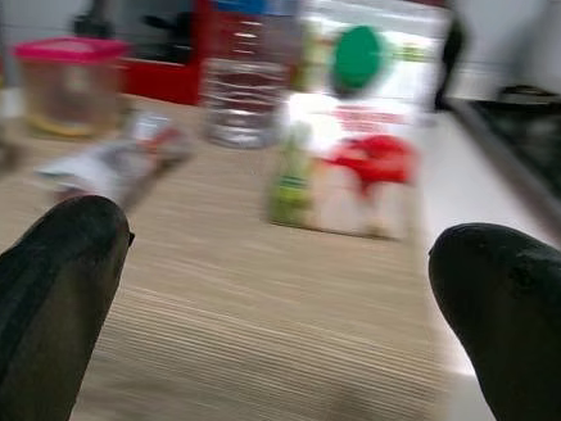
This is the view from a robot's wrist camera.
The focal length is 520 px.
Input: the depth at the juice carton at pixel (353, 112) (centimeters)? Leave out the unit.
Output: 25.1
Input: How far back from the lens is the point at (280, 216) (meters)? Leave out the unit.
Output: 0.265
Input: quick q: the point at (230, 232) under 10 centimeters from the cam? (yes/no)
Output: no
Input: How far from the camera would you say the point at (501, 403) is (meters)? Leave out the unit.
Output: 0.084
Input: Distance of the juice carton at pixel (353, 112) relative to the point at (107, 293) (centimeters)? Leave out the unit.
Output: 18.2
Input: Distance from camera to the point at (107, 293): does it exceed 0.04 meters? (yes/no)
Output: yes
